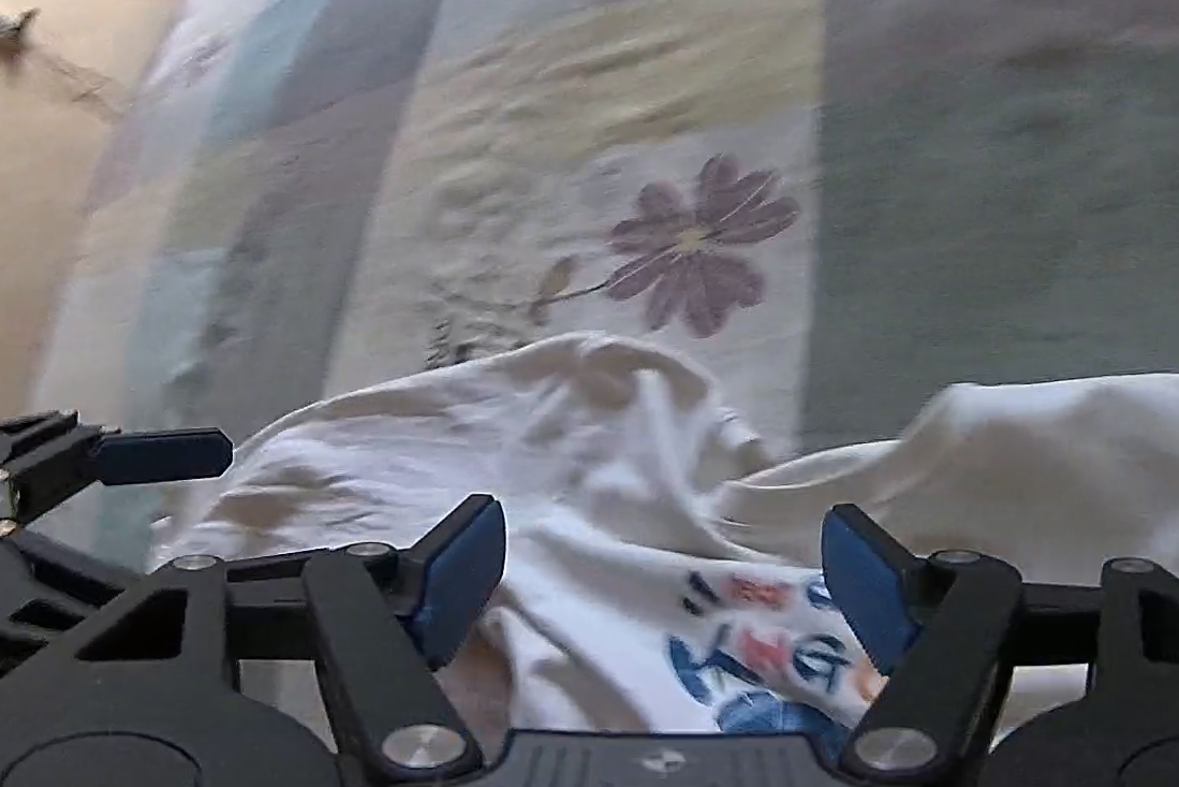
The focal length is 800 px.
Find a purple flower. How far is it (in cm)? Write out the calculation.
Pixel: (675, 245)
Edges: (659, 329), (732, 159)
Size in the image = √((732 − 659)² + (329 − 159)²) = 185 px
Real size ≈ 10.1 cm
Depth = focal length × real size ÷ size in the image = 800 × 10.1 ÷ 185 = 43.7 cm
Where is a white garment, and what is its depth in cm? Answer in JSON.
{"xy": [663, 598], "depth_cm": 33.4}
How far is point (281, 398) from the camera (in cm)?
56.3
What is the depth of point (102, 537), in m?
0.676
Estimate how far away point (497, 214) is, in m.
0.510
